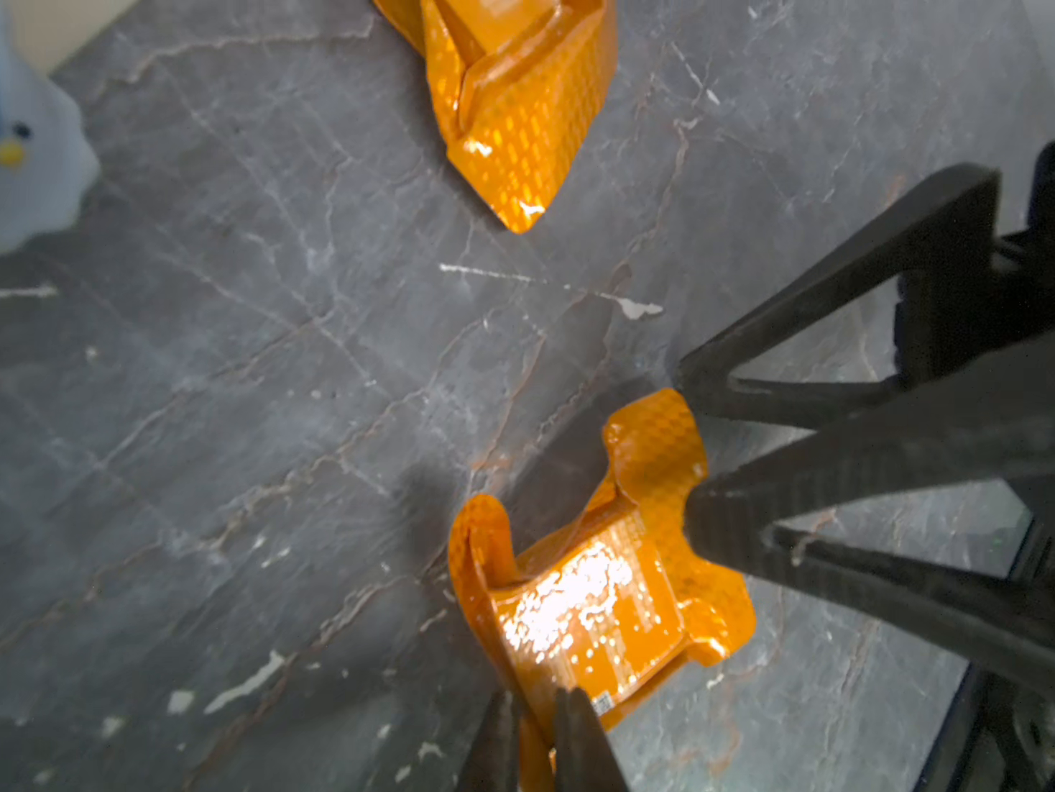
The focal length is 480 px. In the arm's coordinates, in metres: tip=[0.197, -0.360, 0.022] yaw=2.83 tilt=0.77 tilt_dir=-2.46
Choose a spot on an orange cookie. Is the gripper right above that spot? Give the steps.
Orange cookie: pixel (591, 604)
Going straight down, the gripper lands at: (536, 709)
Gap right in the image ≈ 0.011 m
Gap up in the image ≈ 0.017 m
Image right, in the arm's axes = (cos(yaw), sin(yaw)) = (cos(2.83), sin(2.83)) = (-0.952, 0.307)
Image up, in the arm's axes = (-sin(yaw), cos(yaw)) = (-0.307, -0.952)
Move = gap right × image right + gap up × image up = 0.011 × (-0.952, 0.307) + 0.017 × (-0.307, -0.952) = (-0.016, -0.013) m
Goal = tip + move = (0.197, -0.360) + (-0.016, -0.013) = (0.181, -0.373) m
Distance to move = √((-0.016)² + (-0.013)²) = 0.021 m
Lined up (within 0.02 m)? 0.021 ≥ 0.02, so no
